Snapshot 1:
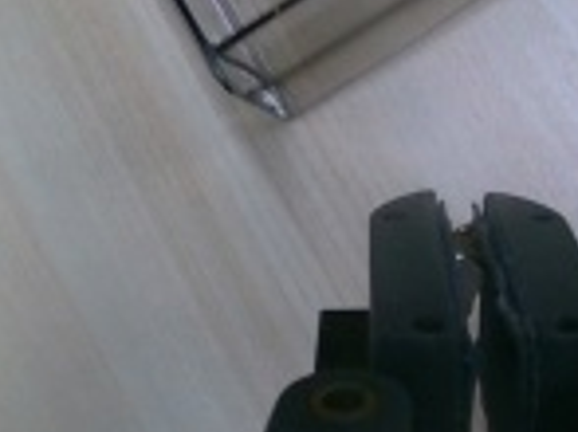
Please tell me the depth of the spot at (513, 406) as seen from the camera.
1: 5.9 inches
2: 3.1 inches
2
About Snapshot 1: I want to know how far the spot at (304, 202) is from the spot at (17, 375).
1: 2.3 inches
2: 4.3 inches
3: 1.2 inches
1
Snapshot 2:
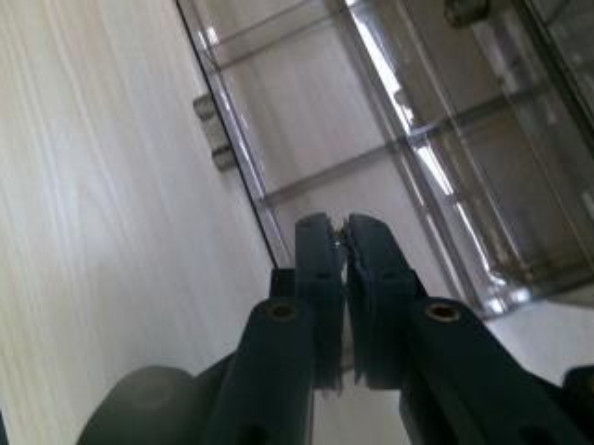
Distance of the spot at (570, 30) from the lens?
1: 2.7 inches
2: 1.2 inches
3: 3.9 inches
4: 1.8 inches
3
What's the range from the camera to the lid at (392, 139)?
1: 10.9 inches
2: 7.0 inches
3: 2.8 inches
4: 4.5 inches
2
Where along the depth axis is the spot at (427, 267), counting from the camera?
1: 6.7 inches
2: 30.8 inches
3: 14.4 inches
1
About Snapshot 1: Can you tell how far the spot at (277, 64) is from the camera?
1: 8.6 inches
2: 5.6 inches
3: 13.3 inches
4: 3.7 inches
2
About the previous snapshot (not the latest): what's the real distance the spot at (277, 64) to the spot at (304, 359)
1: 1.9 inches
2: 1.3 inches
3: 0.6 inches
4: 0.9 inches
1
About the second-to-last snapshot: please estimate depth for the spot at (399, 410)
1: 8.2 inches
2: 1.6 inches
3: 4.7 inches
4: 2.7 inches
4
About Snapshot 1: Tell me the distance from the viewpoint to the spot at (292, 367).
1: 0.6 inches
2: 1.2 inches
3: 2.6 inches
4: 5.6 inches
4
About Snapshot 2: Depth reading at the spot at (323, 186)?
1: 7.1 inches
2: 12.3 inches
1
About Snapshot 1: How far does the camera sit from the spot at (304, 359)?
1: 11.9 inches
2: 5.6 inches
2
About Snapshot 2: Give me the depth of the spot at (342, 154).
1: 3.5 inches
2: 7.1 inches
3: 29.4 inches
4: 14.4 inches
2
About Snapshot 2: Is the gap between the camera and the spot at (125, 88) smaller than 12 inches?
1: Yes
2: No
1
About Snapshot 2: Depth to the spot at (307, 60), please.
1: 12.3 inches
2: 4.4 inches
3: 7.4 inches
3
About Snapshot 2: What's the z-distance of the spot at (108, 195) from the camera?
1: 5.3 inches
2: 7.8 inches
2
